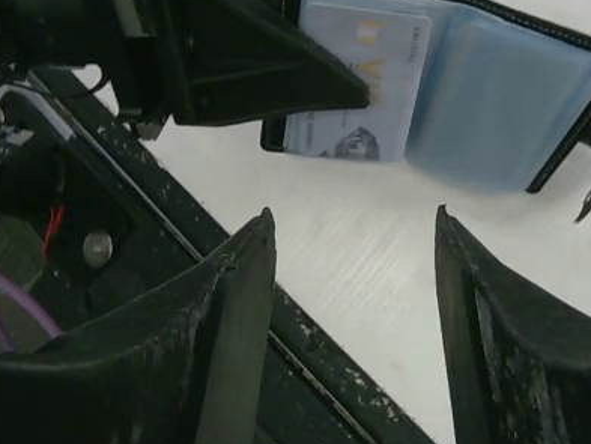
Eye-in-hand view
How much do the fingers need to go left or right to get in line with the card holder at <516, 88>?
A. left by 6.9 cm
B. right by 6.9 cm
B
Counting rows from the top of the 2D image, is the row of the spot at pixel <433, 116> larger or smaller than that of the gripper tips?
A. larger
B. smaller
B
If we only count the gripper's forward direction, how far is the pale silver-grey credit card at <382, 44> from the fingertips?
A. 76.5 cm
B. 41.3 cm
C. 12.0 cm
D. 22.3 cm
C
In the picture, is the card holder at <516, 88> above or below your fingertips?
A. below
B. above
B
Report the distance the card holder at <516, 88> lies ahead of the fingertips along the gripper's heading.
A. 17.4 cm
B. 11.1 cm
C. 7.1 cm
B
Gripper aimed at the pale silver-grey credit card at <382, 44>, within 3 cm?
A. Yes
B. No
B
